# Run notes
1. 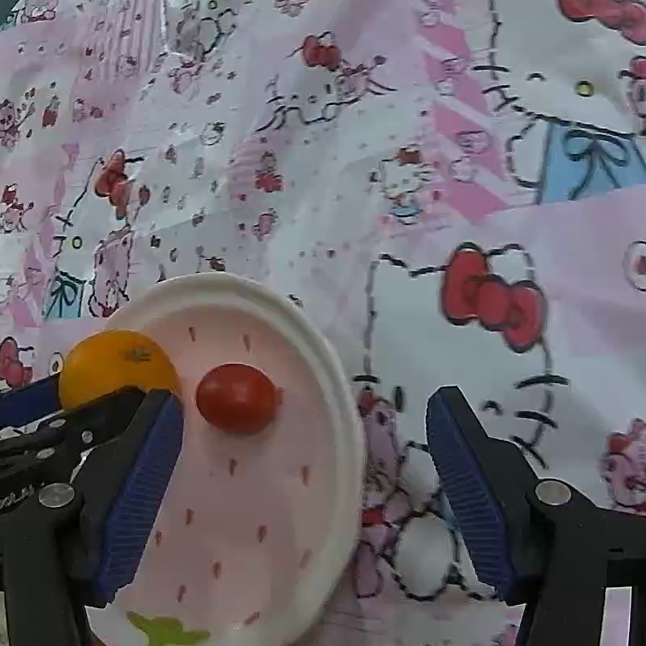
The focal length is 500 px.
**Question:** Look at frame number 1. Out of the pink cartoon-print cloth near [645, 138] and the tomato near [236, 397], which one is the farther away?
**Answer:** the tomato

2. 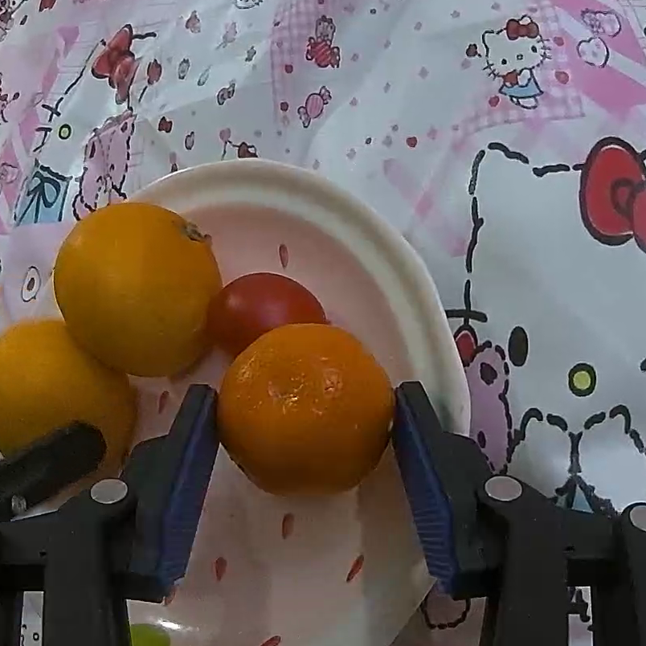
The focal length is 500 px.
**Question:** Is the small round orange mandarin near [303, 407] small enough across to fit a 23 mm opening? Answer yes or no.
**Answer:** no

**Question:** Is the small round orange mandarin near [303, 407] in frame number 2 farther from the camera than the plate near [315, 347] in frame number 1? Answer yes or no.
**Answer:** no

